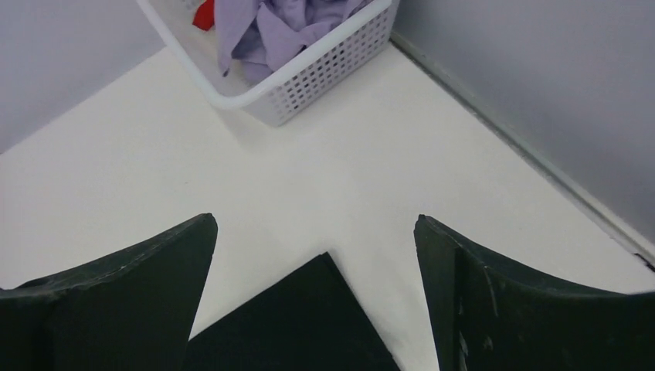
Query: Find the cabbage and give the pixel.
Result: I can't spot any cabbage.
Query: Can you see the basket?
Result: yes
